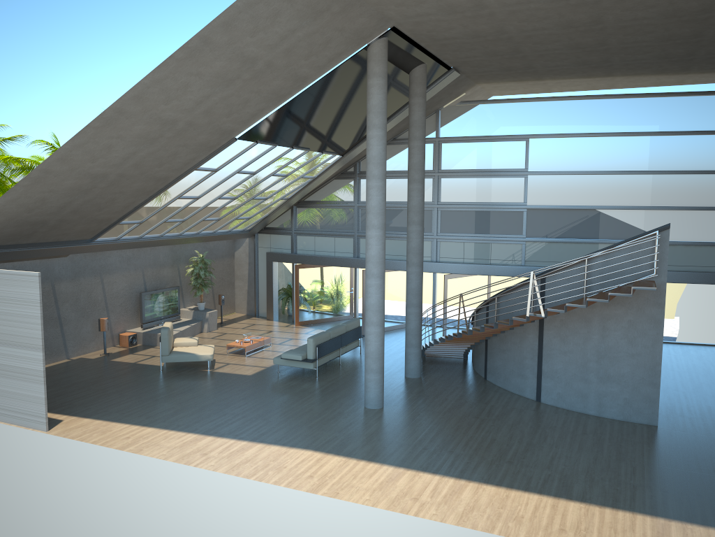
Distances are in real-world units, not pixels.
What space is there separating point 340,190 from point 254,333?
5.15 meters

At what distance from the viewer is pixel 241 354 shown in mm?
16082

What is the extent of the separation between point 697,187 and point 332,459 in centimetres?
1179

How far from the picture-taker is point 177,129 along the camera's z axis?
11094 mm

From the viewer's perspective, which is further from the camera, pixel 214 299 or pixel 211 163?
pixel 214 299

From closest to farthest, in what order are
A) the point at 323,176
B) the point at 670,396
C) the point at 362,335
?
the point at 670,396 < the point at 362,335 < the point at 323,176

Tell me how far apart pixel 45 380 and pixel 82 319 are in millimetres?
5594

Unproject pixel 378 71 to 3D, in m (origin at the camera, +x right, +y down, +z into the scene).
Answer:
(0.38, -3.58, 11.28)

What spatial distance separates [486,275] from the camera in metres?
16.9

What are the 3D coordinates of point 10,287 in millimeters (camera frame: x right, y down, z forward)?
(-5982, 319, 10685)

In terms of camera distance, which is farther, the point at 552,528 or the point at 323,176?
the point at 323,176

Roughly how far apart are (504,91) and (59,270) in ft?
42.2

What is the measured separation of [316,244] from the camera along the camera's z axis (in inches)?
773

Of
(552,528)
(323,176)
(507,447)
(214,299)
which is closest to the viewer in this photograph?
(552,528)

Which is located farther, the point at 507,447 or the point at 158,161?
the point at 158,161

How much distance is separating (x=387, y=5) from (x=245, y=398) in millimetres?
7839

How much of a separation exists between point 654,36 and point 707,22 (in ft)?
3.55

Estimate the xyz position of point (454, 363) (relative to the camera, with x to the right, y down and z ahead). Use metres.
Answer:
(2.42, 2.35, 15.38)

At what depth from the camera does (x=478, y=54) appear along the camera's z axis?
1330 cm

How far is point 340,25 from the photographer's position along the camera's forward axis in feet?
33.4

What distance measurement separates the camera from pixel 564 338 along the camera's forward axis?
11.9m

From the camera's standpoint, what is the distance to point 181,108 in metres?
10.4

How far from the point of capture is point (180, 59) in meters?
8.97
